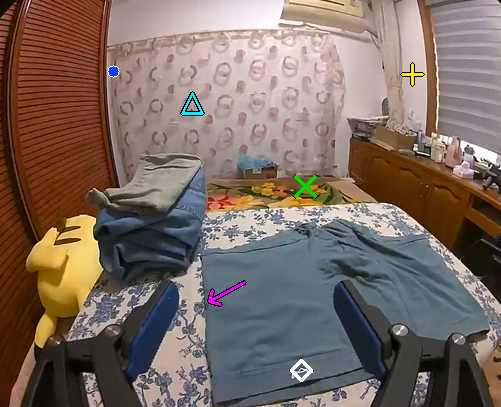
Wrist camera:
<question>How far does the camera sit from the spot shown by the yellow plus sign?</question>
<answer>1.49 meters</answer>
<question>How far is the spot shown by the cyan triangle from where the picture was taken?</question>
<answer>1.94 meters</answer>
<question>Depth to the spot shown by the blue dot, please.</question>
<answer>1.68 meters</answer>
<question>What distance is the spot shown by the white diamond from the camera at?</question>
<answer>0.18 meters</answer>
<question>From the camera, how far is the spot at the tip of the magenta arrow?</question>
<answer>0.28 meters</answer>
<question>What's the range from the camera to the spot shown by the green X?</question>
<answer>1.48 meters</answer>
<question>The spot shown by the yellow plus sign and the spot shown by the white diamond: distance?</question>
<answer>2.43 meters</answer>
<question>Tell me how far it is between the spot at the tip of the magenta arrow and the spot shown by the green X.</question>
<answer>1.29 meters</answer>
